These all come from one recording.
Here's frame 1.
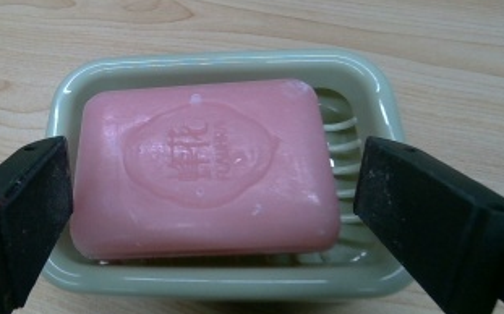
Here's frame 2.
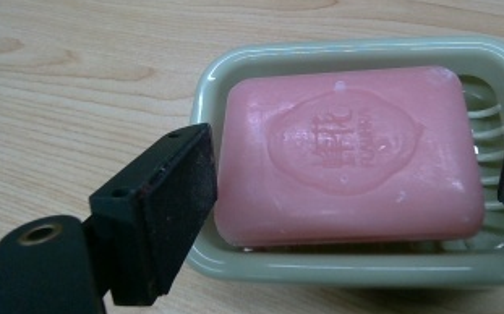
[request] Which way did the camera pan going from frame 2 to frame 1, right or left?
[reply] Right.
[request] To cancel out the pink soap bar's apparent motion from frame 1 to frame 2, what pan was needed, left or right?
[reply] Right.
